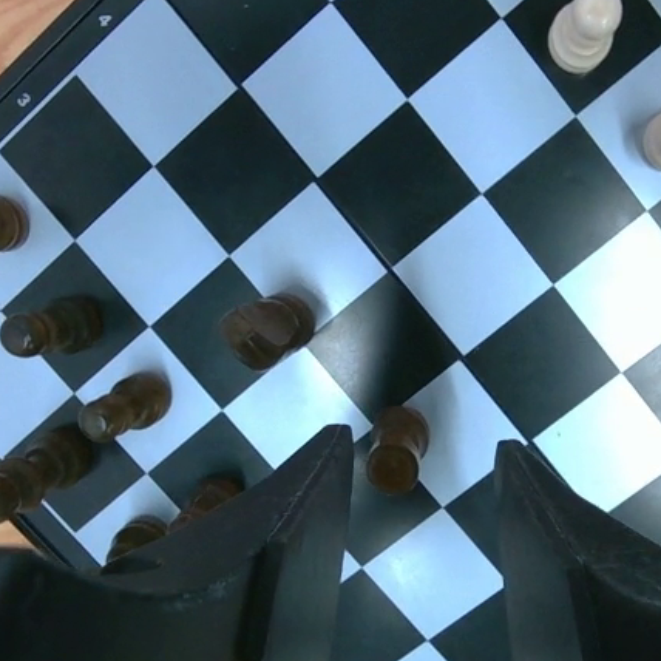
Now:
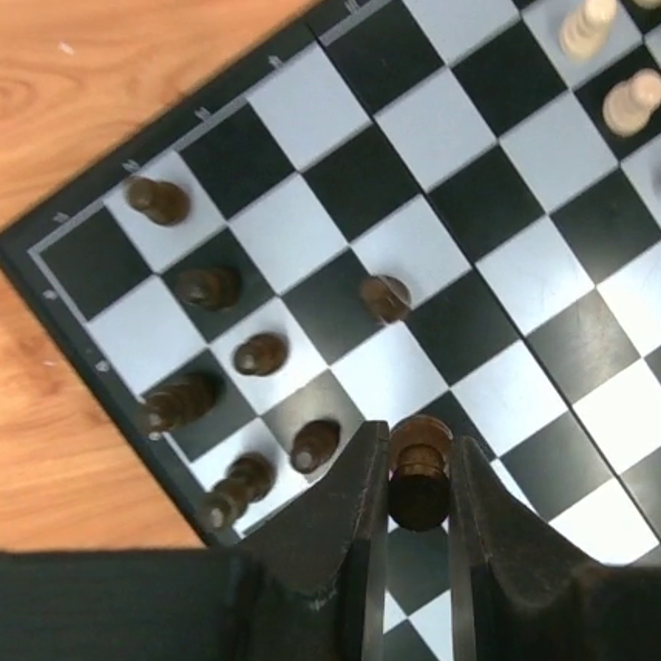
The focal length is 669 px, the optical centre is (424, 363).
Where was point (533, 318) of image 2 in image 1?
[474, 332]
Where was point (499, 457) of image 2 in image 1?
[444, 508]
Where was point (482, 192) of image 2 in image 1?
[393, 171]
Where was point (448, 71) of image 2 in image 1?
[333, 10]
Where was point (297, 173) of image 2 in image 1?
[152, 168]
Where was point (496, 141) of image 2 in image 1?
[405, 99]
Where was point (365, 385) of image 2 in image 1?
[268, 429]
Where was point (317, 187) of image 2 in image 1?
[179, 184]
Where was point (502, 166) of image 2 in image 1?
[417, 133]
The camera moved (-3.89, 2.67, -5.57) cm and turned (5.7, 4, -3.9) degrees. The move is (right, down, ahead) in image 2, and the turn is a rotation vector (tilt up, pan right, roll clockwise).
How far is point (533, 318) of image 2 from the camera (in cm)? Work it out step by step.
Same point in image 1: (474, 332)
Lens distortion: small
Corrected for the turn = (474, 332) rotated by (-5.7, -4, 3.9) degrees = (427, 400)
Shift in x = 427 − 533 = -106 px
Pixels from centre = 427 − 424 = 3 px
Depth = (focal length × move right − pixels from centre × move ahead) / shift = (669 × (-3.89) − 3 × (-5.57)) / (-106) = (-2602.41 − (-16.71)) / (-106) = -2585.7 / (-106) = 24.4 cm
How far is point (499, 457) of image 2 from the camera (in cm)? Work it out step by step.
Same point in image 1: (444, 508)
Lens distortion: small
Corrected for the turn = (444, 508) rotated by (-5.7, -4, 3.9) degrees = (385, 579)
Shift in y = 579 − 457 = 122 px
Pixels from centre = 579 − 363 = 216 px
Depth = (focal length × move down − pixels from centre × move ahead) / shift = (669 × 2.67 − 216 × (-5.57)) / 122 = (1786.23 − (-1203.12)) / 122 = 2989.35 / 122 = 24.5 cm
